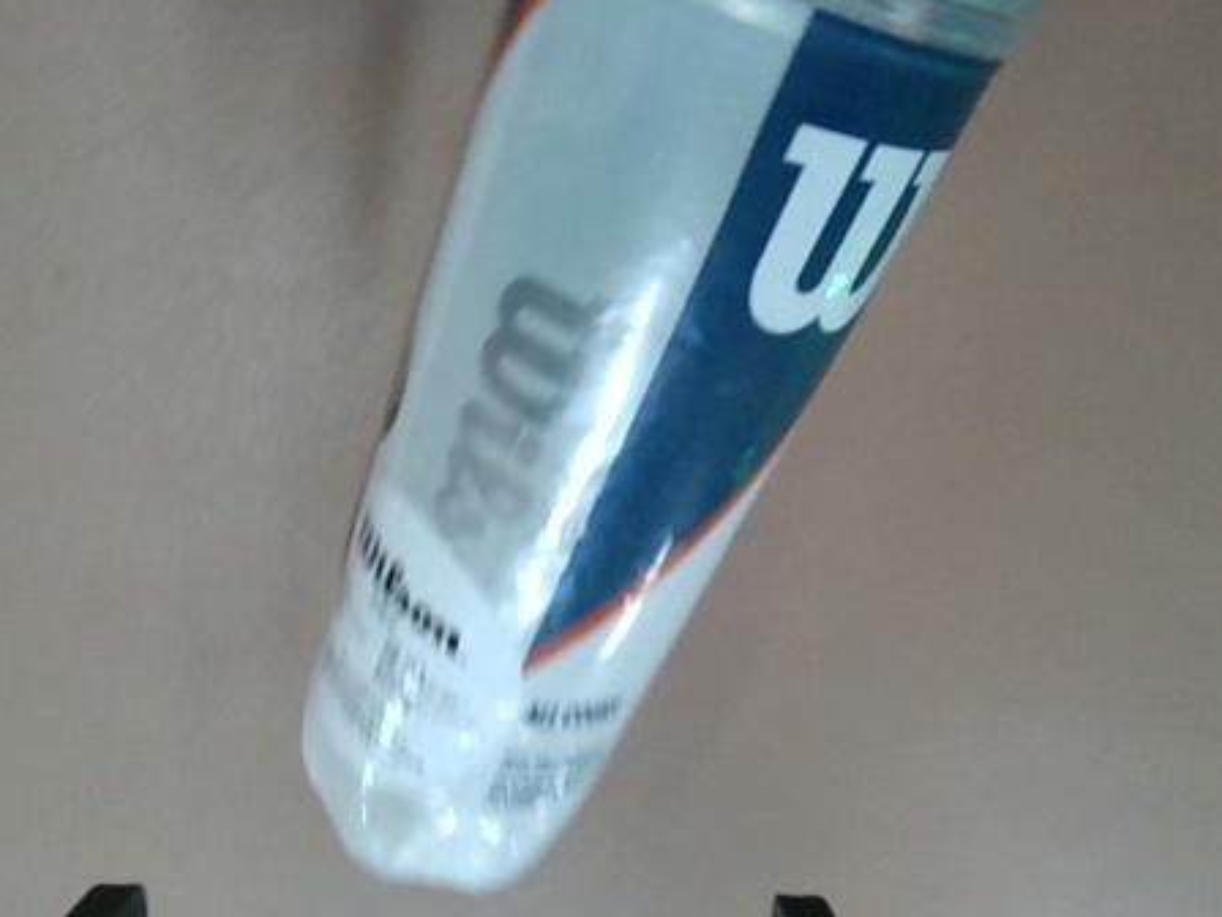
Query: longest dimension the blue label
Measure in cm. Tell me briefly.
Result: 10.6 cm, roughly.
